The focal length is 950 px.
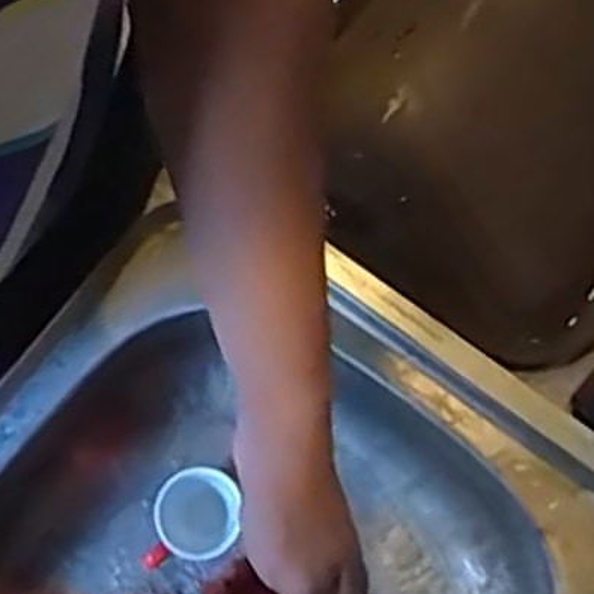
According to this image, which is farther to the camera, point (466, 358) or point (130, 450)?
point (130, 450)

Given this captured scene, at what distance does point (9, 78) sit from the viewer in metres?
0.306

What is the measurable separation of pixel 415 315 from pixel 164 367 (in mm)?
237

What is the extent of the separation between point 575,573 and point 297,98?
404 mm

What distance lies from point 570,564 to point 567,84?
1.284ft

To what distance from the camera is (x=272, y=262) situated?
17.12 inches

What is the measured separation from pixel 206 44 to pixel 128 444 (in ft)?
1.508

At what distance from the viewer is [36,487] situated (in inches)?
29.46

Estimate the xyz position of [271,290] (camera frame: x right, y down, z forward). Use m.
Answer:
(-0.012, -0.003, 0.440)

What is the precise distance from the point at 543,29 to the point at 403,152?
178 millimetres

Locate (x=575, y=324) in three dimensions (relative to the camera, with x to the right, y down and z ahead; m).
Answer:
(0.216, 0.020, 0.736)

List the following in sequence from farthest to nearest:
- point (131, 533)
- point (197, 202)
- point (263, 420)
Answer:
point (131, 533), point (263, 420), point (197, 202)

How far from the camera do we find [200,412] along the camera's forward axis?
2.557 ft

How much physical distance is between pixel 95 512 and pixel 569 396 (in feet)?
1.205

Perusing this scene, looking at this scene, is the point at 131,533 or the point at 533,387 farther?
the point at 131,533

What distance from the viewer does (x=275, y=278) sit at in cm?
43.8

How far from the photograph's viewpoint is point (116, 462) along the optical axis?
2.514 feet

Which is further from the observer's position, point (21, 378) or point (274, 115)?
point (21, 378)

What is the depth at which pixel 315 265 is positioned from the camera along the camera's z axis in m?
0.438

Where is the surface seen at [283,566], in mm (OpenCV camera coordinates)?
(-6, 131, 479)

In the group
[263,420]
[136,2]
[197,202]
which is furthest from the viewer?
[263,420]

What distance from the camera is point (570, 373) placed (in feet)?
2.160

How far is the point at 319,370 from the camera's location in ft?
1.504
